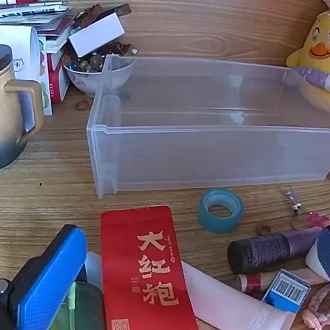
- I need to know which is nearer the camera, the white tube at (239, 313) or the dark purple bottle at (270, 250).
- the white tube
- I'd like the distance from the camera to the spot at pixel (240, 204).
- about 23.4 cm
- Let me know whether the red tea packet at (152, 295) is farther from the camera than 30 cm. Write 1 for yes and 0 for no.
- 0
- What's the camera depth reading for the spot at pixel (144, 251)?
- about 18.4 cm
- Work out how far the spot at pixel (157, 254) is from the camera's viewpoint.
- about 18.3 cm
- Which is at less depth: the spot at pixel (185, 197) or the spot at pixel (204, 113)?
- the spot at pixel (185, 197)
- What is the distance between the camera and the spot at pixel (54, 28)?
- about 29.2 cm
